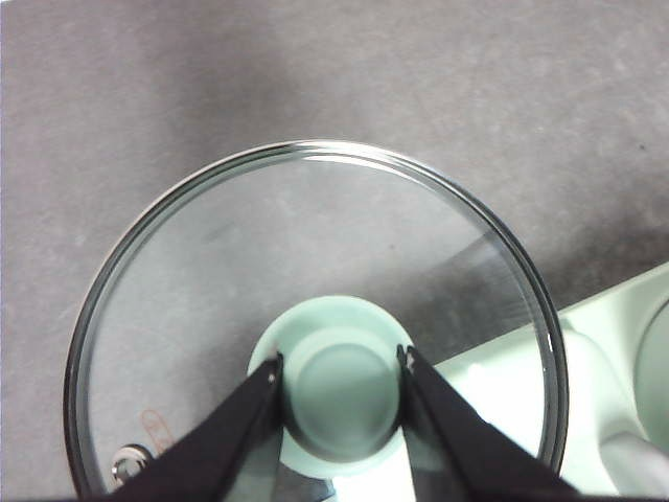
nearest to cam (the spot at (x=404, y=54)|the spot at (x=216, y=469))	the spot at (x=216, y=469)
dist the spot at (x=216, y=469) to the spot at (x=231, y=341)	26.7 centimeters
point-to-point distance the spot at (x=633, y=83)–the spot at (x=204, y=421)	44.4 centimeters
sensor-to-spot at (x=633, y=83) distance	39.6 centimeters
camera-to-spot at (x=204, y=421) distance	8.6 centimeters
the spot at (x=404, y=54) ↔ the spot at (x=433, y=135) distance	7.3 centimeters
